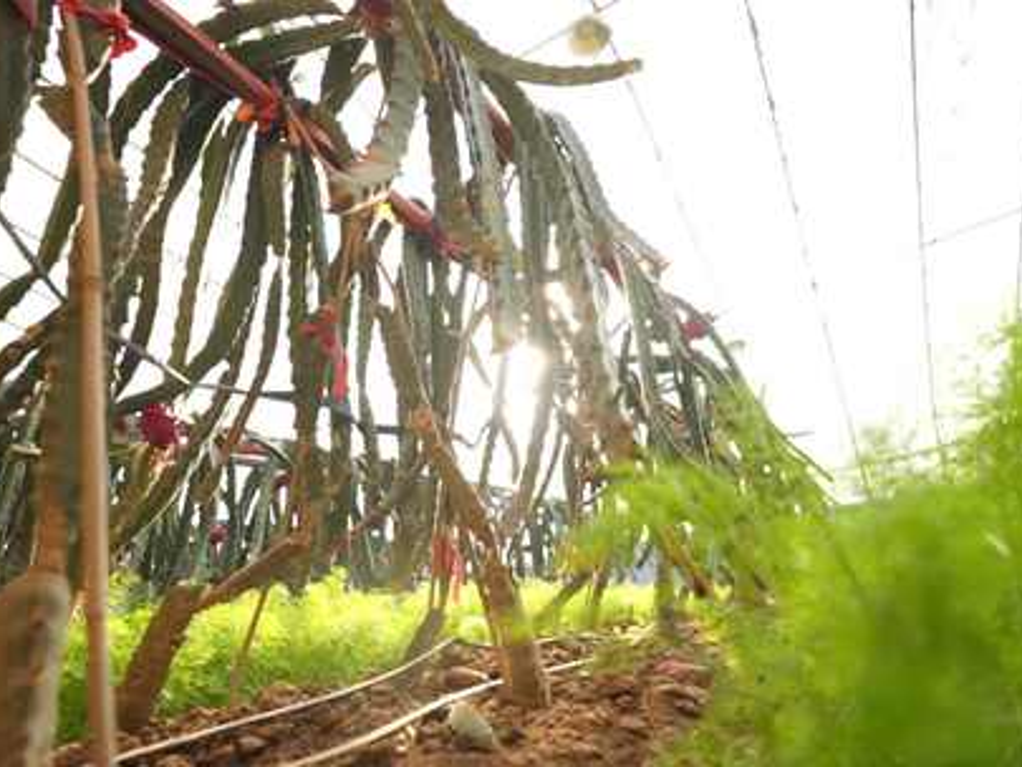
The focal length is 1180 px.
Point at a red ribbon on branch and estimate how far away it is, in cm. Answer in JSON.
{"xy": [331, 346], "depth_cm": 234.2}
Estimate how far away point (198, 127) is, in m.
2.678
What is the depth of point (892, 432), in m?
1.346
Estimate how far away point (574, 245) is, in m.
2.515
